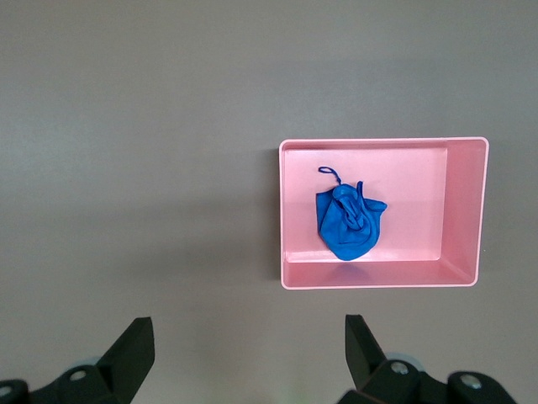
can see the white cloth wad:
False
gripper lateral delta to the wad at x=350, y=222:
15.2 cm to the right
